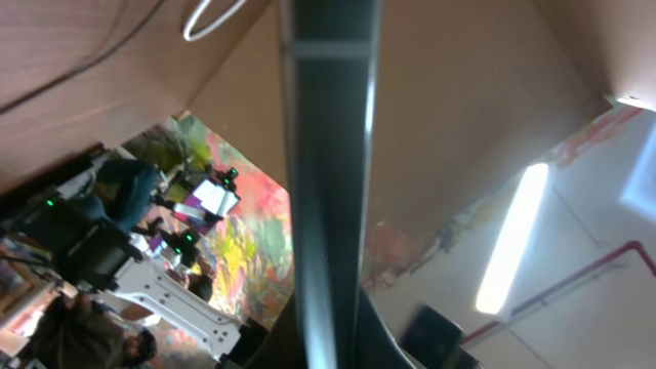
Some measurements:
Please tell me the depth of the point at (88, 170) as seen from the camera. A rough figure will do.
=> about 51 cm
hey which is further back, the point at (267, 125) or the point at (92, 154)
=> the point at (267, 125)
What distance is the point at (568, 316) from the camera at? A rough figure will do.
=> about 237 cm
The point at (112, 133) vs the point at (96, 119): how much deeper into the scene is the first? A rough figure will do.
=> about 9 cm
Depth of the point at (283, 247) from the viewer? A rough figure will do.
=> about 290 cm
